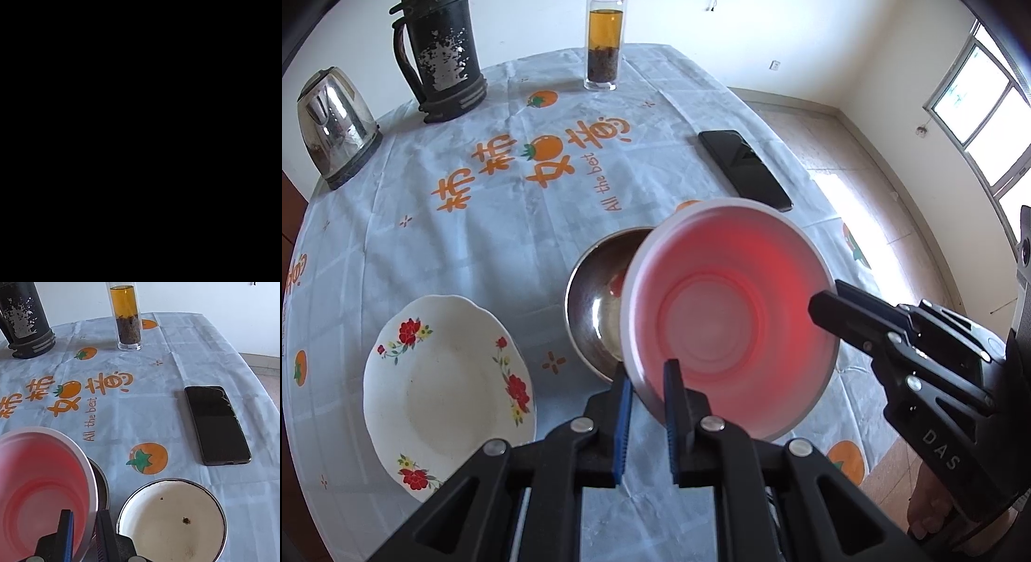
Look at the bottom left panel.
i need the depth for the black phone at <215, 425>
0.344 m
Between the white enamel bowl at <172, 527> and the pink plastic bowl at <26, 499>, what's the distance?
0.163 m
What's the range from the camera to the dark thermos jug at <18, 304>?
0.465 m
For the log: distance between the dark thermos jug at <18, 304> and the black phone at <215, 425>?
0.510 m
